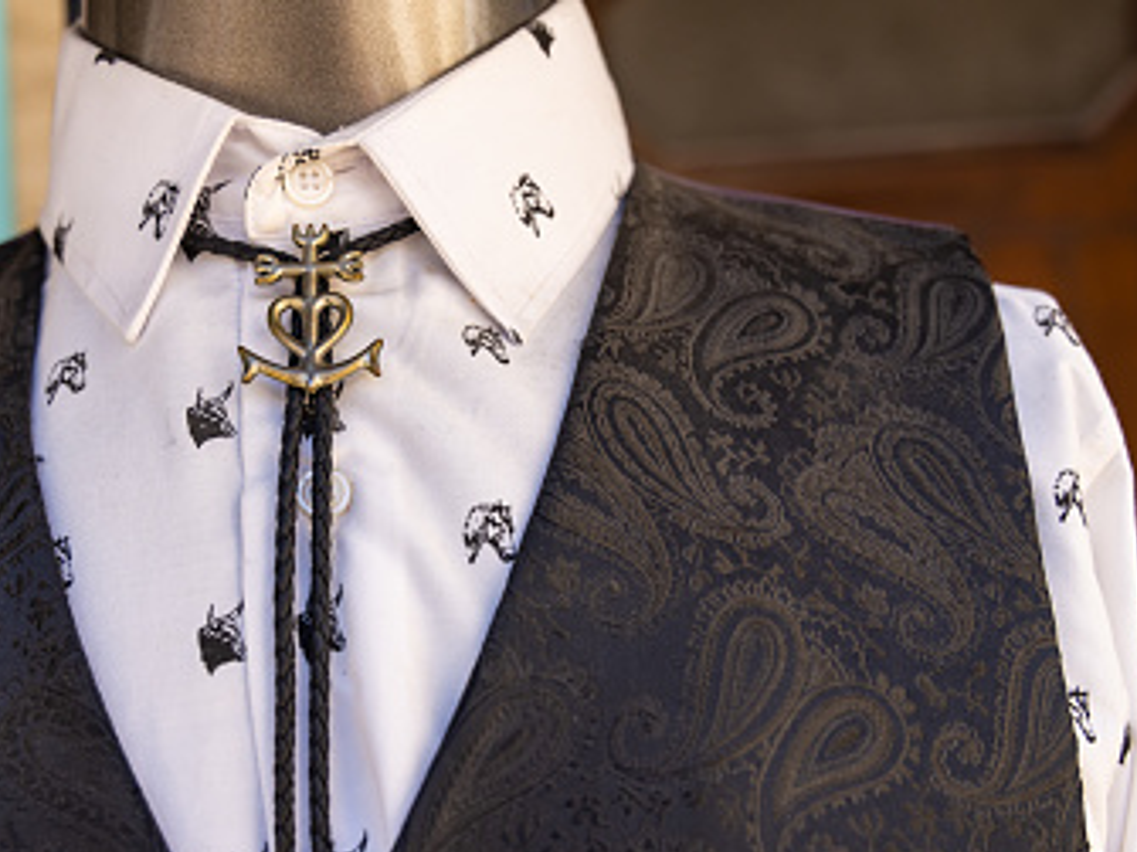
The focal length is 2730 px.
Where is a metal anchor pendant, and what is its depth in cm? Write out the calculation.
Position in the image: (313, 317)
Edge pixels: (307, 392), (313, 229)
Size in pixels = sqrt((313 - 307)**2 + (392 - 229)**2) = 163 px
Actual size ~ 3.9 cm
Distance = focal length * actual size / size in pixels = 2730 * 3.9 / 163 = 65.3 cm
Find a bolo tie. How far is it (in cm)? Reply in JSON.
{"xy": [317, 422], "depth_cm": 65.3}
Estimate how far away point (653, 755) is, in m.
0.615
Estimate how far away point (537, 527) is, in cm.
63.1
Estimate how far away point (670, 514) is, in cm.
63.8
